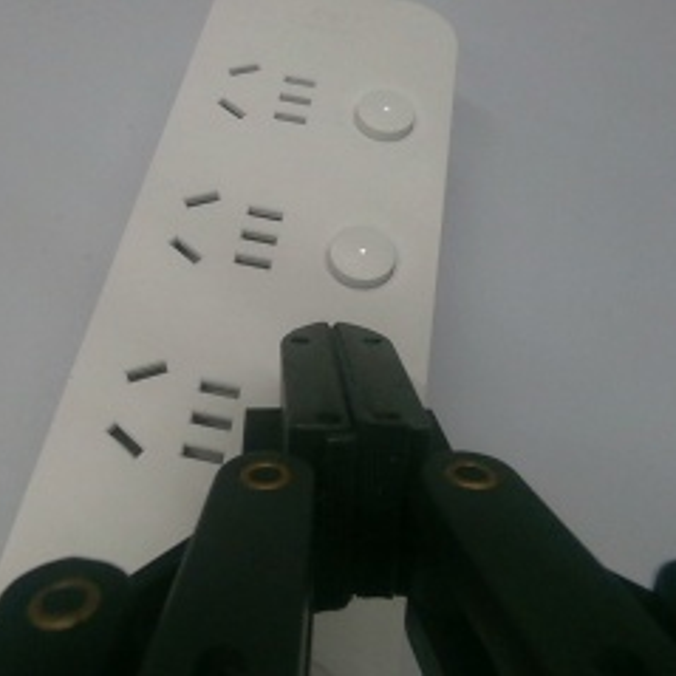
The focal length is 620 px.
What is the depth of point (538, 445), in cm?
14.6
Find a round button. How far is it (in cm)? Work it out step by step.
Pixel: (363, 255)
Opposite edges: (329, 257), (397, 257)
Size in pixels = 397 - 329 = 68 px
True size ≈ 1.4 cm
Distance from the camera = focal length · true size / size in pixels = 620 · 1.4 / 68 = 12.8 cm
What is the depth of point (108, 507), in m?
0.103
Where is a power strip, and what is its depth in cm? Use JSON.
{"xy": [281, 241], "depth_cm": 13.0}
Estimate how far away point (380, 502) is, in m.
0.071
